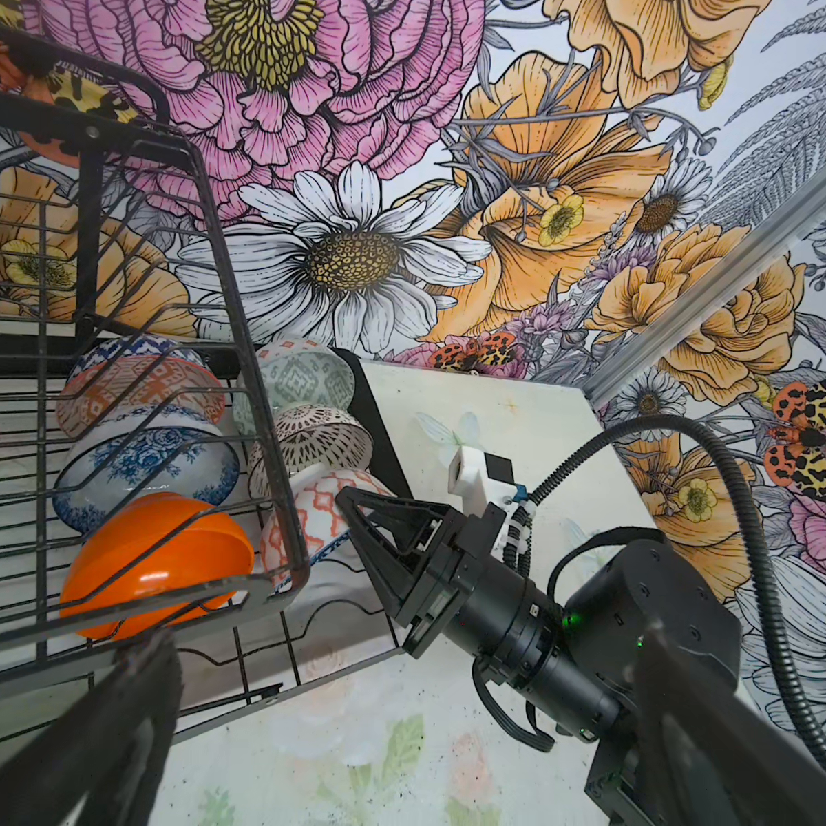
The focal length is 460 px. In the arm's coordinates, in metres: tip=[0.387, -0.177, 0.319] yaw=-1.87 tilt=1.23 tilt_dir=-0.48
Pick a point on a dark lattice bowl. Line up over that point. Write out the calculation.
Dark lattice bowl: at (312, 436)
Spot straight below the gripper: (190, 780)
Gap right in the picture ≈ 0.019 m
Gap up in the picture ≈ 0.204 m
Picture right, in the arm's axes = (cos(yaw), sin(yaw)) = (cos(-1.87), sin(-1.87)) = (-0.295, -0.956)
Picture up, in the arm's axes = (-sin(yaw), cos(yaw)) = (0.956, -0.295)
Move = gap right * picture right + gap up * picture up = 0.019 * (-0.295, -0.956) + 0.204 * (0.956, -0.295) = (0.189, -0.078) m
Goal = tip + move = (0.387, -0.177) + (0.189, -0.078) = (0.576, -0.255) m
Distance to move = sqrt(0.189^2 + (-0.078)^2) = 0.204 m
Lined up already (within 0.02 m)? 0.204 >= 0.02, so no
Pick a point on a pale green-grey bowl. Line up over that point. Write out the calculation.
Pale green-grey bowl: at (297, 372)
Spot straight below the gripper: (190, 780)
Gap right in the picture ≈ -0.002 m
Gap up in the picture ≈ 0.274 m
Picture right, in the arm's axes = (cos(yaw), sin(yaw)) = (cos(-1.87), sin(-1.87)) = (-0.295, -0.956)
Picture up, in the arm's axes = (-sin(yaw), cos(yaw)) = (0.956, -0.295)
Move = gap right * picture right + gap up * picture up = -0.002 * (-0.295, -0.956) + 0.274 * (0.956, -0.295) = (0.263, -0.079) m
Goal = tip + move = (0.387, -0.177) + (0.263, -0.079) = (0.650, -0.256) m
Distance to move = sqrt(0.263^2 + (-0.079)^2) = 0.275 m
Lined up already (within 0.02 m)? 0.275 >= 0.02, so no
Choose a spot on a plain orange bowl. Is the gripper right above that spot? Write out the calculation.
Plain orange bowl: at (154, 559)
Spot straight below the gripper: (190, 780)
Gap right in the picture ≈ -0.061 m
Gap up in the picture ≈ 0.093 m
Picture right, in the arm's axes = (cos(yaw), sin(yaw)) = (cos(-1.87), sin(-1.87)) = (-0.295, -0.956)
Picture up, in the arm's axes = (-sin(yaw), cos(yaw)) = (0.956, -0.295)
Move = gap right * picture right + gap up * picture up = -0.061 * (-0.295, -0.956) + 0.093 * (0.956, -0.295) = (0.107, 0.031) m
Goal = tip + move = (0.387, -0.177) + (0.107, 0.031) = (0.494, -0.146) m
Distance to move = sqrt(0.107^2 + 0.031^2) = 0.111 m
Lined up (within 0.02 m)? 0.111 >= 0.02, so no
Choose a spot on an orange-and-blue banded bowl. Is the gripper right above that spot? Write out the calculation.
Orange-and-blue banded bowl: at (140, 381)
Spot straight below the gripper: (190, 780)
Gap right in the picture ≈ -0.108 m
Gap up in the picture ≈ 0.197 m
Picture right, in the arm's axes = (cos(yaw), sin(yaw)) = (cos(-1.87), sin(-1.87)) = (-0.295, -0.956)
Picture up, in the arm's axes = (-sin(yaw), cos(yaw)) = (0.956, -0.295)
Move = gap right * picture right + gap up * picture up = -0.108 * (-0.295, -0.956) + 0.197 * (0.956, -0.295) = (0.220, 0.045) m
Goal = tip + move = (0.387, -0.177) + (0.220, 0.045) = (0.607, -0.132) m
Distance to move = sqrt(0.220^2 + 0.045^2) = 0.225 m
Lined up (within 0.02 m)? 0.225 >= 0.02, so no
